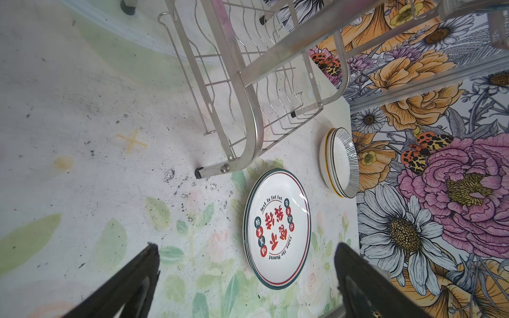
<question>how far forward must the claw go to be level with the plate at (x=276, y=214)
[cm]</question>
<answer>Around 20.5 cm</answer>
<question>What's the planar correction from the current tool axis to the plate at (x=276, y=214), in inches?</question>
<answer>Right 2.4 in and down 6.9 in</answer>
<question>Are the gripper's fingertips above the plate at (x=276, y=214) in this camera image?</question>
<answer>No</answer>
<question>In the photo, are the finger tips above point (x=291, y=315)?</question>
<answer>Yes</answer>
